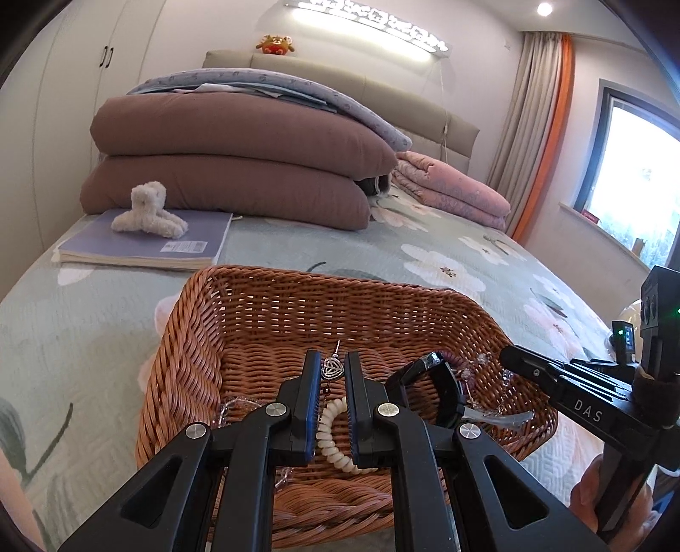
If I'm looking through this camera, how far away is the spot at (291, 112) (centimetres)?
40

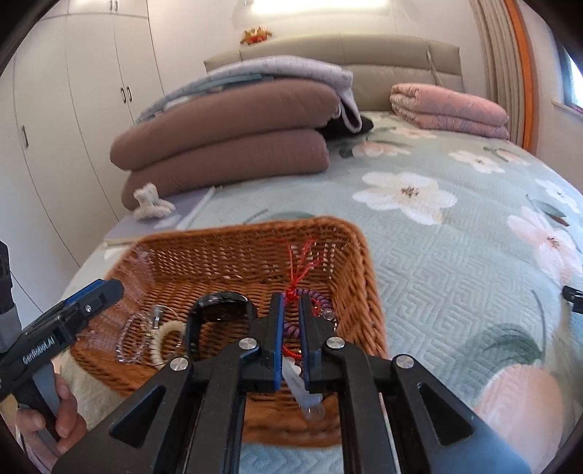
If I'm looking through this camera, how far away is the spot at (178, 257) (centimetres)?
25

